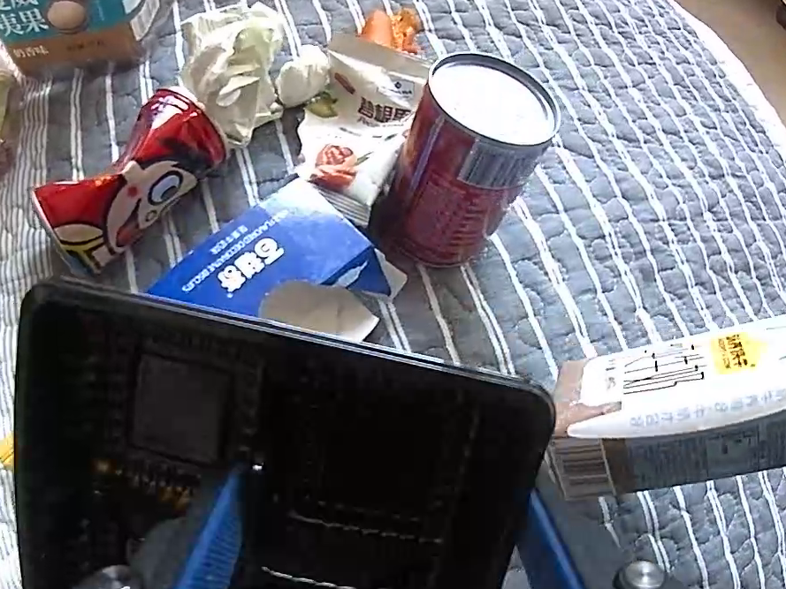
1. Suppose wrapping paper unrolled sideways across the frame reached the red can located at 485,121 first and the crushed red cup located at 92,217 second. Which edge, left or right, did it start at?
Right.
2. Suppose the picture is rotated 270 degrees counterclockwise. Is the crushed red cup located at 92,217 then in the top or bottom half?
Top.
